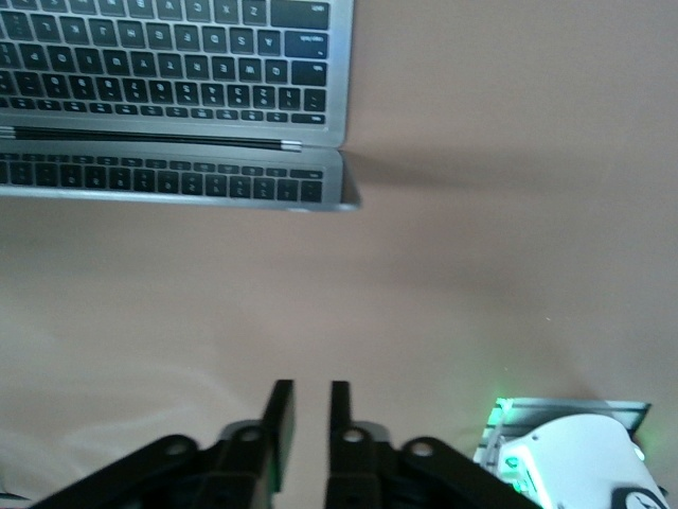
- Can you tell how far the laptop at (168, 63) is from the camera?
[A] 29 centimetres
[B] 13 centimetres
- [A]
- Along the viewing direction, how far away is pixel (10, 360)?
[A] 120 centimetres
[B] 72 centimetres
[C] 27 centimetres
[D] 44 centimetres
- [D]
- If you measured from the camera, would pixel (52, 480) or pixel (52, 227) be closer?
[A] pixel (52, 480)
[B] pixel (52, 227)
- [B]
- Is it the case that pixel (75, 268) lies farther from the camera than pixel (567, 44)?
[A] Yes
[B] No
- [A]
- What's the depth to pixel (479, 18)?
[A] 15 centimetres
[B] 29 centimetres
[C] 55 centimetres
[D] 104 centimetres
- [B]
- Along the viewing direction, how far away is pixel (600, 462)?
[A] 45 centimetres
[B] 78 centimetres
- [A]
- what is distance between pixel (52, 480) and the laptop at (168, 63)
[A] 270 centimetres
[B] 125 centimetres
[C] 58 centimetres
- [C]
